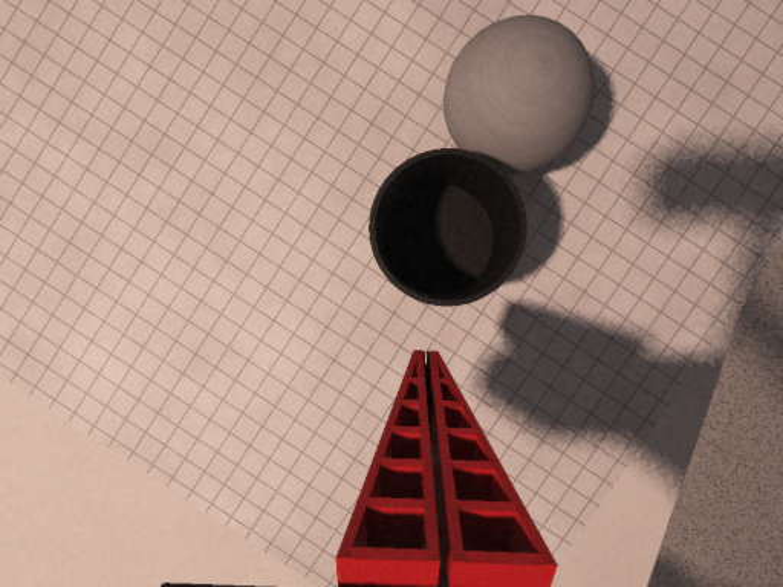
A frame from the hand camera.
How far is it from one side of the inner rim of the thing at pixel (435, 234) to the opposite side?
6.0 cm

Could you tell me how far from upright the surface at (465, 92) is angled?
37°

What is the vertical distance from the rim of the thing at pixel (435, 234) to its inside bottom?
5.5 cm

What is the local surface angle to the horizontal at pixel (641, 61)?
0°

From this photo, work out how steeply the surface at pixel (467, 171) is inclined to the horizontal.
89°

